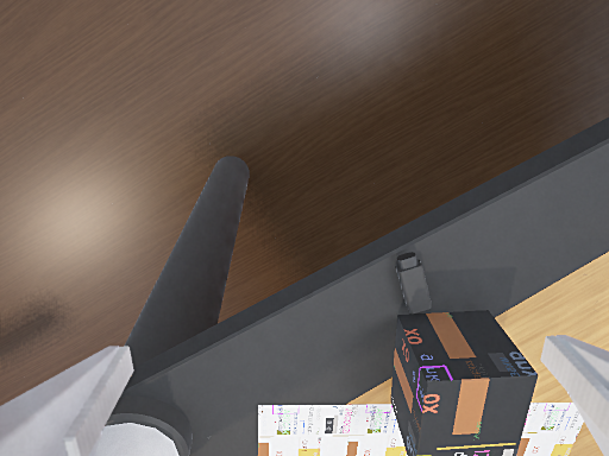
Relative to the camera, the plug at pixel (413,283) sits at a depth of 29.8 cm.
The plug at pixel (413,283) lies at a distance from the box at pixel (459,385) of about 7.2 cm.
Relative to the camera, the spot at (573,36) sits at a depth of 97.1 cm.
